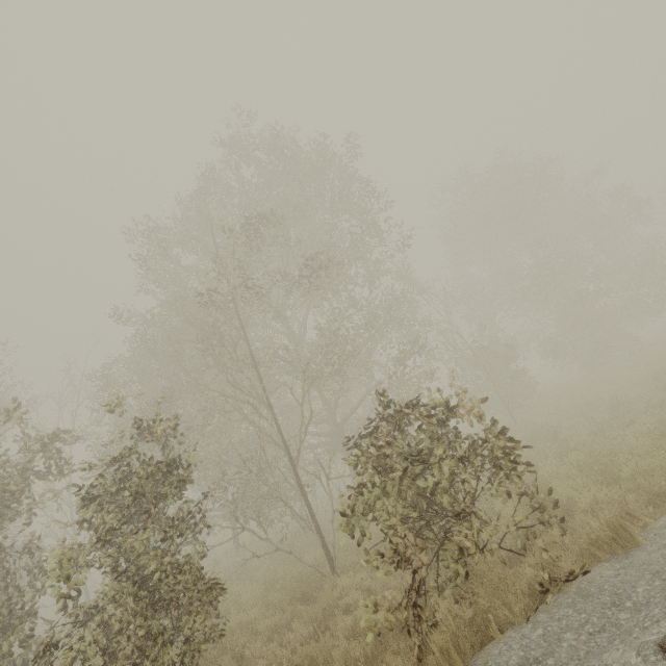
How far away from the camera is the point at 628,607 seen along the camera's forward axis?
323 centimetres

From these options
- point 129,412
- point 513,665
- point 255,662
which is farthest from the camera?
point 129,412

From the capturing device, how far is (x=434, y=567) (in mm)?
6672

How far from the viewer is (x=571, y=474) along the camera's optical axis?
7699 mm

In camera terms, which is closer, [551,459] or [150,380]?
[551,459]

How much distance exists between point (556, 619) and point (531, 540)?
215 cm

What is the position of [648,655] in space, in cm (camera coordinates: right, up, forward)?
(241, -246, 254)

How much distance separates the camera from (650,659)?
2496 mm

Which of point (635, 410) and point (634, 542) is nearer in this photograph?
point (634, 542)

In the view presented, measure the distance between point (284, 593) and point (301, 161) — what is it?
1710 cm

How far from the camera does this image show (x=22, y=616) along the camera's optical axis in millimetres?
6082

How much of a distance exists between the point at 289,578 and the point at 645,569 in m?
7.93

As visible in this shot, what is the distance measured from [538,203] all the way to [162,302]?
84.9 ft

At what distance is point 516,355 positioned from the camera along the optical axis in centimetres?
2078

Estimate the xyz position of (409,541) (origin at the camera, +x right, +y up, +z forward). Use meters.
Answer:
(0.96, -2.62, 4.18)

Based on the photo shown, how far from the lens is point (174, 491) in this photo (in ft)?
17.6

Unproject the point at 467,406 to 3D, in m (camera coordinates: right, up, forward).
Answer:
(1.97, -1.07, 4.87)

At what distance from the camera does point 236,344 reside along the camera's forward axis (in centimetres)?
958

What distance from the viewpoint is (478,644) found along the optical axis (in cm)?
414

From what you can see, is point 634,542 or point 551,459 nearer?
point 634,542

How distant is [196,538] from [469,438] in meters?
4.64

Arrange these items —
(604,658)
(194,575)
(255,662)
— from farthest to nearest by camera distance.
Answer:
1. (255,662)
2. (194,575)
3. (604,658)

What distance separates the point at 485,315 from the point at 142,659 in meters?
28.6
